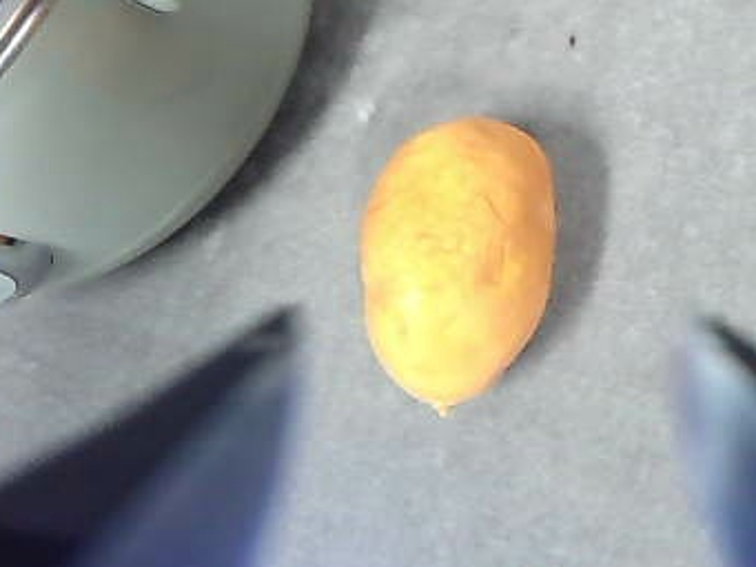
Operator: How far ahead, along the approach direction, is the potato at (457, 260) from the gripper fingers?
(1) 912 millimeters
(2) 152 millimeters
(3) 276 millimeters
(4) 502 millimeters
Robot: 2
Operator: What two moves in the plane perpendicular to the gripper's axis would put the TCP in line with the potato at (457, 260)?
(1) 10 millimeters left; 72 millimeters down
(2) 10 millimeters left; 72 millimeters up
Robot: 1
